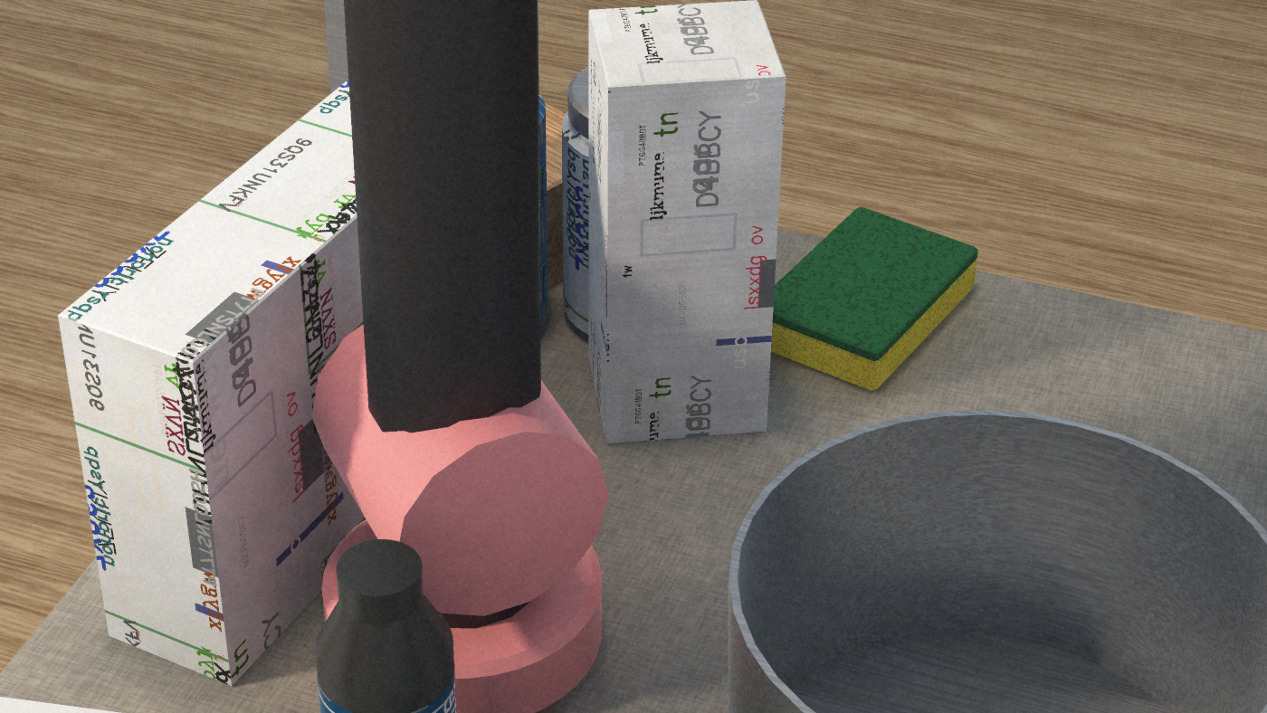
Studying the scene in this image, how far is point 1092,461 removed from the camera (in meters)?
0.949

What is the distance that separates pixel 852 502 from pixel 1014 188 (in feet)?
6.584

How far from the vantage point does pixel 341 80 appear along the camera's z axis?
2923mm

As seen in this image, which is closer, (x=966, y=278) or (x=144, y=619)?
(x=144, y=619)

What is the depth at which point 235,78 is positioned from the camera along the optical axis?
3.097 m

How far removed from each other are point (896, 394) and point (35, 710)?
42.6cm

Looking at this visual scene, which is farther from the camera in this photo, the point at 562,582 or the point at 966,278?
the point at 966,278

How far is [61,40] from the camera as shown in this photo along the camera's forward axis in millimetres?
3169

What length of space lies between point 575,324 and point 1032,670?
0.297m

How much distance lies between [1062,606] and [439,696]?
0.265 meters

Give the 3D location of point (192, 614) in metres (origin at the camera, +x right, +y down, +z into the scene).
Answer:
(-0.174, 0.102, 0.975)

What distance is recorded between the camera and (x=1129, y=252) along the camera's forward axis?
2.809m

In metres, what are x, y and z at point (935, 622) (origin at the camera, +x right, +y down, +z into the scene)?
(0.123, 0.108, 1.009)

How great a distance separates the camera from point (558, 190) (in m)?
1.182

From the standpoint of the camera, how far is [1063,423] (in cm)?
94.5

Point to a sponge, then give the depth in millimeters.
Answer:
[869, 297], 1167 millimeters

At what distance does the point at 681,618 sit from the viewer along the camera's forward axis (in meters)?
1.024

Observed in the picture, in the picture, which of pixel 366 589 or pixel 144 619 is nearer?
pixel 366 589
